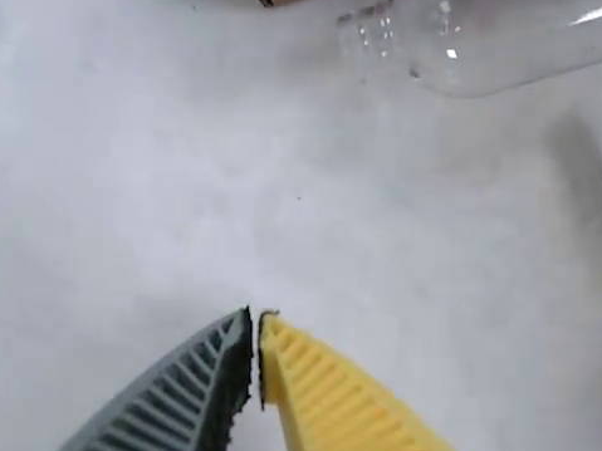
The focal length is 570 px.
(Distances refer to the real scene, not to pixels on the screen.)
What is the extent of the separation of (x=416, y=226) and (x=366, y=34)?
6.2 centimetres

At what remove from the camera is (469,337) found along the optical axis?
0.148 m

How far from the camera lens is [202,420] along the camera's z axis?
9.3 centimetres

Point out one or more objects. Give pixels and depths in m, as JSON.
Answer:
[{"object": "uncapped bottle", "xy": [520, 11], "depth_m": 0.165}]

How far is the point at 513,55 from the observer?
16.3cm

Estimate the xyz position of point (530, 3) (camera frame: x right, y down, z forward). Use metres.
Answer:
(0.066, -0.063, 0.165)

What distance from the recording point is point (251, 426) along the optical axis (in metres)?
0.154

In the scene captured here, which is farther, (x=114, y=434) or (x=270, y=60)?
(x=270, y=60)

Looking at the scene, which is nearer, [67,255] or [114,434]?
[114,434]

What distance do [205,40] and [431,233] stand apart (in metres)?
0.096

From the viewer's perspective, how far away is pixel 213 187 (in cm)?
17.3

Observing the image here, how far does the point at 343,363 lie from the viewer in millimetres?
111

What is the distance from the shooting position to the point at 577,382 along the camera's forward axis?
0.460ft

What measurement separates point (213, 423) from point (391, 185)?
9.0 cm

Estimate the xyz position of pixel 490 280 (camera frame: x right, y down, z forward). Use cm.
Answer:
(5.0, 1.5, 15.0)

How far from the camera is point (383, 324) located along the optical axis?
0.153 metres

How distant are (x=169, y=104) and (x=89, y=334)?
0.076m
